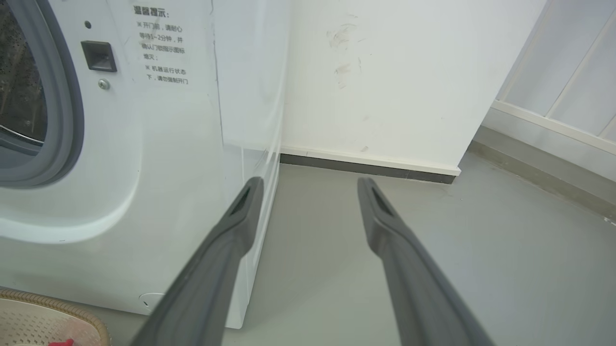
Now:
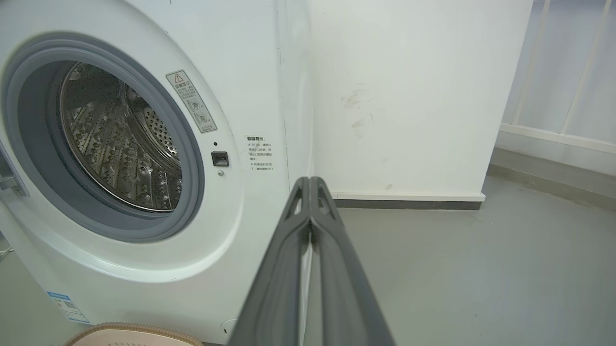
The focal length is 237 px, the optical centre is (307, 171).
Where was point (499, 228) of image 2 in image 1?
[468, 205]
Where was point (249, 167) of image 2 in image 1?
[143, 74]
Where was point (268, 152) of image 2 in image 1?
[178, 44]
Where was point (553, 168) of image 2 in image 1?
[527, 152]
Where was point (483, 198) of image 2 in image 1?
[458, 172]
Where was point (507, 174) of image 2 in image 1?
[483, 151]
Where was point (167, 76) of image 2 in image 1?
out of view
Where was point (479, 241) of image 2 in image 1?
[447, 217]
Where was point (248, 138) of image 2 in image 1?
[136, 10]
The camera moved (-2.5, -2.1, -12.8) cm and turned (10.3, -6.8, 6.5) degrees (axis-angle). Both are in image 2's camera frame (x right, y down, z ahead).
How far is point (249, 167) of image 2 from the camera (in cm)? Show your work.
Same point in image 1: (143, 74)
Lens distortion: small
Corrected for the turn = (143, 74) rotated by (-10.3, 6.8, -6.5) degrees = (182, 141)
Shift in x = 182 - 249 = -67 px
Pixels from centre = 182 - 307 = -125 px
Depth = (focal length * move right - pixels from centre * move ahead) / shift = (237 * (-2.5) - (-125) * (-12.8)) / (-67) = (-592.5 - 1600) / (-67) = -2192.5 / (-67) = 32.7 cm
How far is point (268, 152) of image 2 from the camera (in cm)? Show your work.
Same point in image 1: (178, 44)
Lens distortion: small
Corrected for the turn = (178, 44) rotated by (-10.3, 6.8, -6.5) degrees = (210, 111)
Shift in x = 210 - 268 = -58 px
Pixels from centre = 210 - 307 = -97 px
Depth = (focal length * move right - pixels from centre * move ahead) / shift = (237 * (-2.5) - (-97) * (-12.8)) / (-58) = (-592.5 - 1241.6) / (-58) = -1834.1 / (-58) = 31.6 cm
